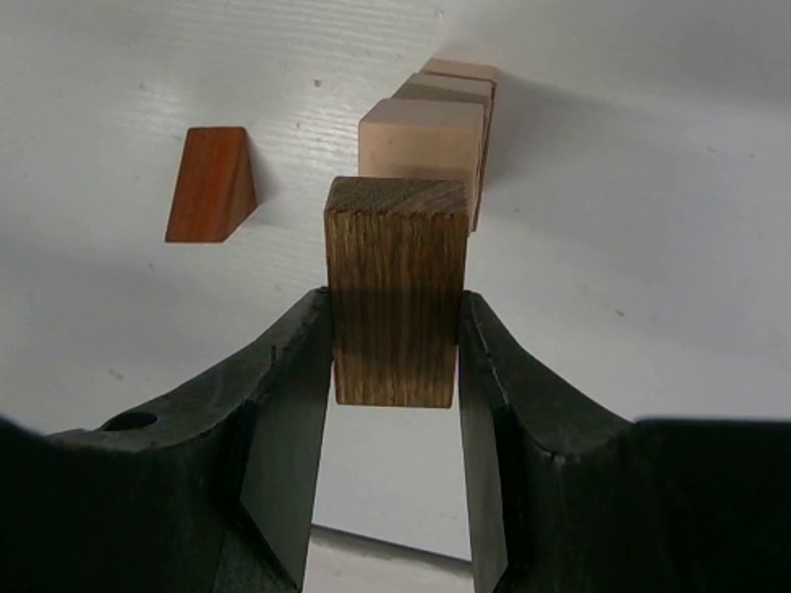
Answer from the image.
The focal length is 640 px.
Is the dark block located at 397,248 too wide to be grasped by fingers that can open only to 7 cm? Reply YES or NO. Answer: NO
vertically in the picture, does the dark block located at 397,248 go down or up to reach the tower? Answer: up
